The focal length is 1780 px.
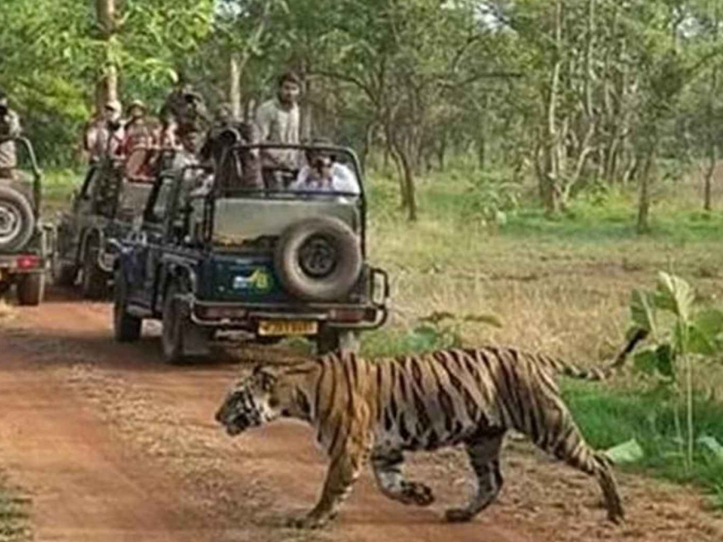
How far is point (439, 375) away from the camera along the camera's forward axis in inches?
338

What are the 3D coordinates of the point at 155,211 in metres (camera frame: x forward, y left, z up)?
(15.76, 1.83, 0.53)

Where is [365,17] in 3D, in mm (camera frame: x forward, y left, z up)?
(35892, -66, 5080)

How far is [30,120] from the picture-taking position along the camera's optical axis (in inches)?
1722

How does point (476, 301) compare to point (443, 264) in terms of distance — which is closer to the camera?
point (476, 301)

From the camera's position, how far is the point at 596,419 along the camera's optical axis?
37.4 ft

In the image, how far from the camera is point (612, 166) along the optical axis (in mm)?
42062

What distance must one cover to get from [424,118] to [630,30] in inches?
277

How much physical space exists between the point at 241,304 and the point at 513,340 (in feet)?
7.28

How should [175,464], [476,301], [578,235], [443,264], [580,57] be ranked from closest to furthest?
[175,464], [476,301], [443,264], [578,235], [580,57]

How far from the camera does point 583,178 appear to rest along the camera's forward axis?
40.6m

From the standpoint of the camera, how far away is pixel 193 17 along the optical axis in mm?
24785

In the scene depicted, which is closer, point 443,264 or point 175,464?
point 175,464

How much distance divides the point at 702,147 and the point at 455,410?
4243cm

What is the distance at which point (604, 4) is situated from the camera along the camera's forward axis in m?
36.5

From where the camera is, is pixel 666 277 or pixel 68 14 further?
pixel 68 14

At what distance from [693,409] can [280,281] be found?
350 centimetres

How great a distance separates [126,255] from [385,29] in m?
21.3

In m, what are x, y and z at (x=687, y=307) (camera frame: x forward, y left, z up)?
(10.18, -1.84, -0.21)

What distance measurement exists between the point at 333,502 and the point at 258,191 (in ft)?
18.4

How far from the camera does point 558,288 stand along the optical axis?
64.3 ft

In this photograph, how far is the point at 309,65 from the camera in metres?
38.6

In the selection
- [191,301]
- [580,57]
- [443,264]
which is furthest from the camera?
[580,57]
